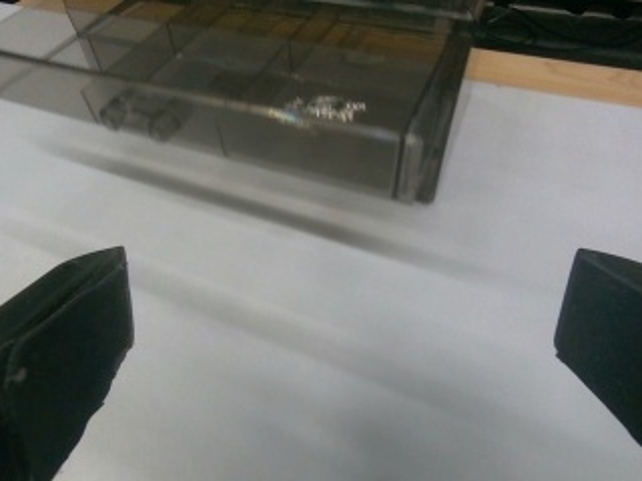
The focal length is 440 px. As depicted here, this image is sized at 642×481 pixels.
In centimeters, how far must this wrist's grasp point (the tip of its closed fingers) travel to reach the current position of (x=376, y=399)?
9.4

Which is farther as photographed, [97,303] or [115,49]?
[115,49]

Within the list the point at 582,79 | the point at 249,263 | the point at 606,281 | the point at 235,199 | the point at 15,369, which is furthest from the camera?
the point at 582,79

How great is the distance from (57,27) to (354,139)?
0.209m

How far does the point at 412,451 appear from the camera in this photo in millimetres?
170

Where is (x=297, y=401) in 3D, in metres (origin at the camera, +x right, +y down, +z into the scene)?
(-0.010, 0.068, 0.183)

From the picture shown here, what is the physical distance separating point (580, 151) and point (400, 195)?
0.625ft

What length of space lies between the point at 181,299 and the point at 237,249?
41 millimetres

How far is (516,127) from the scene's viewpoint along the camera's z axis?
304 millimetres

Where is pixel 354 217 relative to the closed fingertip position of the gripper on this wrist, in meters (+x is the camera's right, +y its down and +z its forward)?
(0.016, -0.020, 0.138)

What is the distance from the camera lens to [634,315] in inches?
2.87

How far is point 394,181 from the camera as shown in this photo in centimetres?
15.4

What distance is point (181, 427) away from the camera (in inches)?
6.92

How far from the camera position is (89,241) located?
243 mm

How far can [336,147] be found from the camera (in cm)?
15.3

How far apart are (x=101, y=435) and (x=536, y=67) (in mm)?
426

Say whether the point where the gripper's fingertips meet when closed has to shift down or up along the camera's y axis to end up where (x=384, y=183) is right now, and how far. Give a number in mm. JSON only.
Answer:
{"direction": "up", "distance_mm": 27}

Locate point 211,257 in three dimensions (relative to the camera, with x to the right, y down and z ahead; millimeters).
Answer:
(-59, 9, 234)

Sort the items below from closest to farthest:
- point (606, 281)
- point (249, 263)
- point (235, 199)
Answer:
point (606, 281) < point (249, 263) < point (235, 199)

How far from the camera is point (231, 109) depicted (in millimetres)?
159

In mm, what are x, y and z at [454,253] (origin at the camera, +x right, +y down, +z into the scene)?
(70, 7, 233)

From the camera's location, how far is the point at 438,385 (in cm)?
18.7

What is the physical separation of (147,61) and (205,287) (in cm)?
13.6

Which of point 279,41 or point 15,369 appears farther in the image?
point 279,41

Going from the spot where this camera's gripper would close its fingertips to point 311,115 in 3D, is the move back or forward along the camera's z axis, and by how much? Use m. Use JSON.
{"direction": "forward", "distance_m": 0.039}

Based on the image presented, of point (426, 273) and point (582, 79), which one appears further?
point (582, 79)

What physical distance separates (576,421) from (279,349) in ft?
0.406
